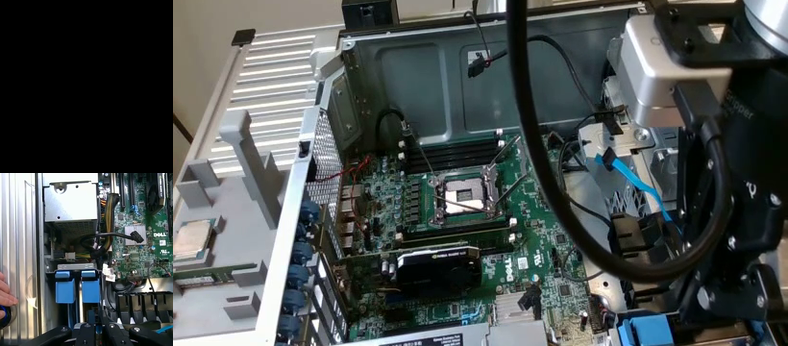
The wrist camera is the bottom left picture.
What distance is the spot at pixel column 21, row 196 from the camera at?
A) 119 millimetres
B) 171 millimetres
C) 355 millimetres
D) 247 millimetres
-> C)
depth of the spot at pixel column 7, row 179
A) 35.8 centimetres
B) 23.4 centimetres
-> A)
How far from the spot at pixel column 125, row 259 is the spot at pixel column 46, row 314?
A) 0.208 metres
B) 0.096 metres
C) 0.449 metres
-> A)
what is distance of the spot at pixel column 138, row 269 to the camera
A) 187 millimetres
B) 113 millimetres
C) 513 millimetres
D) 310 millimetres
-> D)
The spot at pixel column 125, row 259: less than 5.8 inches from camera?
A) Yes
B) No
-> B)
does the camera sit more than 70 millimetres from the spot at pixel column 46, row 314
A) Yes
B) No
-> A)
